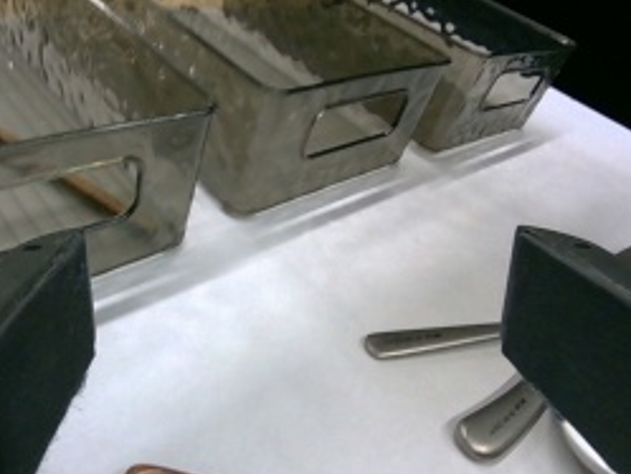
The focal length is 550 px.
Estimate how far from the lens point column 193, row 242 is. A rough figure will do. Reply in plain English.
Somewhere near 27 cm.
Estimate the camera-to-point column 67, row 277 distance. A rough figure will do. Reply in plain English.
It's about 8 cm away.
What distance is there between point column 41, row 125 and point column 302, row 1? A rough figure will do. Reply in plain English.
22 cm or so.
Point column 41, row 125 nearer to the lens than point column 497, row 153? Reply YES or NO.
YES.
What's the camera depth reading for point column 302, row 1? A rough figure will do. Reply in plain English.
Depth: 41 cm.
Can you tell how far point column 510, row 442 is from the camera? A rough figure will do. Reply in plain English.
About 23 cm.
